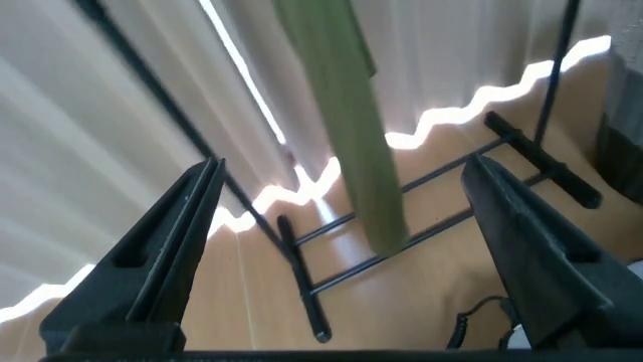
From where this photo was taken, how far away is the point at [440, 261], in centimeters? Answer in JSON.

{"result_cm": 84.7}

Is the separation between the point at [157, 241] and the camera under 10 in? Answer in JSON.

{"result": true}

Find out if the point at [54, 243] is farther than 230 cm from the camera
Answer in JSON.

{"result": false}

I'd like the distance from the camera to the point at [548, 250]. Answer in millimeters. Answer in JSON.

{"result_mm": 108}

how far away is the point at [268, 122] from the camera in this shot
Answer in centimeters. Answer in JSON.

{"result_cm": 91.2}

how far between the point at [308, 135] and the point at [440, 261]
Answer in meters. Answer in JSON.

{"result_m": 0.504}

